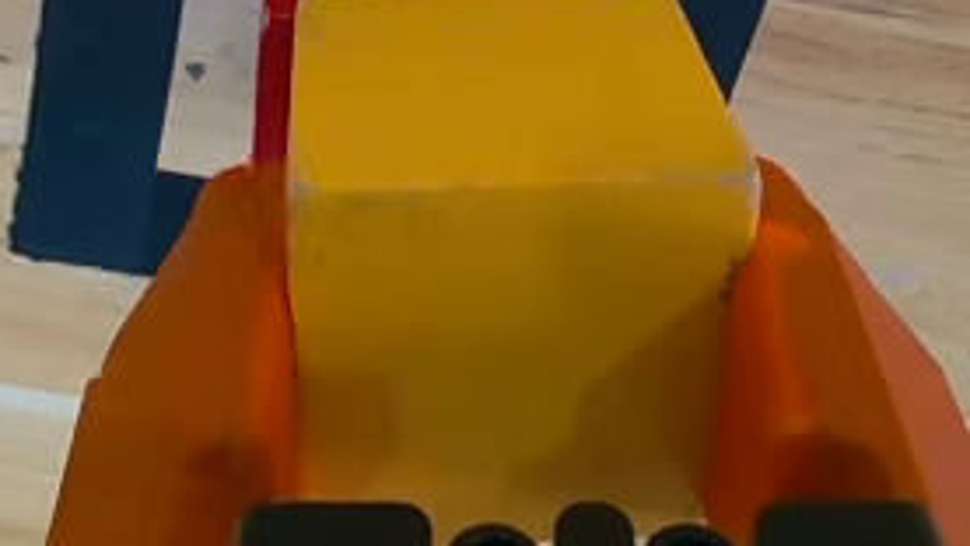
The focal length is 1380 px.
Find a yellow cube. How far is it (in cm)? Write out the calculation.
Location: (520, 159)
Opposite edges: (288, 260), (740, 260)
Size in pixels = 740 - 288 = 452 px
Actual size ≈ 3.8 cm
Distance from the camera = focal length * actual size / size in pixels = 1380 * 3.8 / 452 = 11.6 cm
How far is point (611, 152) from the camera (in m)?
0.115
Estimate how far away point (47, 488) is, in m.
0.240
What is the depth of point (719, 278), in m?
0.117
